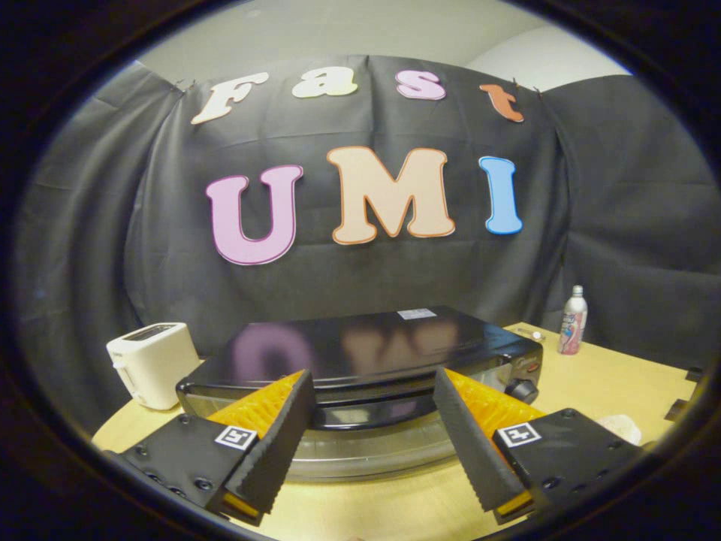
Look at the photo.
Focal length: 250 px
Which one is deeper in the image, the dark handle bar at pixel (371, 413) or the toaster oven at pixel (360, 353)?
toaster oven
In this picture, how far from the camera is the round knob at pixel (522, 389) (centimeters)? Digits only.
16.4
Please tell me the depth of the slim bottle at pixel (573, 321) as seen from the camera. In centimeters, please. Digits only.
40.4
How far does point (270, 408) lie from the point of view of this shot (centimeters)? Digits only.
9.2
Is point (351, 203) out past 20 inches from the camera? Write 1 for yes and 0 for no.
1
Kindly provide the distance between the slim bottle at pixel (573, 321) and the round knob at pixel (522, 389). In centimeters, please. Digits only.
42.4
